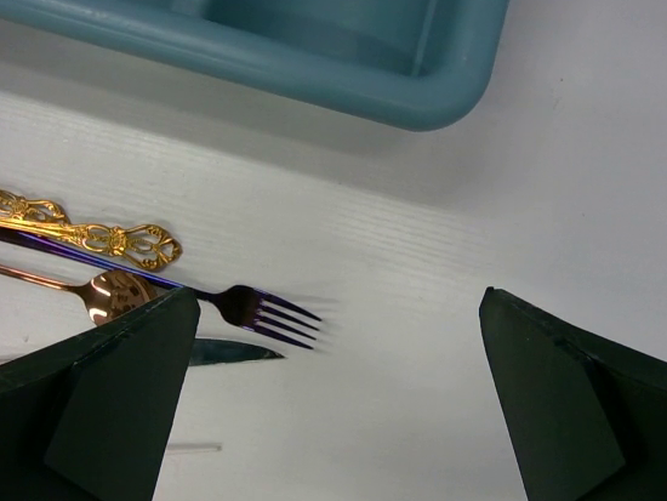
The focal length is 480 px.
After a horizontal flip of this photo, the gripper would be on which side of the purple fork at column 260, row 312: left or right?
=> Left
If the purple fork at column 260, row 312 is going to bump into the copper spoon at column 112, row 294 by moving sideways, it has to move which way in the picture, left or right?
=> Left
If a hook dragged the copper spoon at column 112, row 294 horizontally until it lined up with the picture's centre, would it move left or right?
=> Right
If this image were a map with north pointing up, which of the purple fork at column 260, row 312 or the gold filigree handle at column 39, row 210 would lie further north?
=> The gold filigree handle
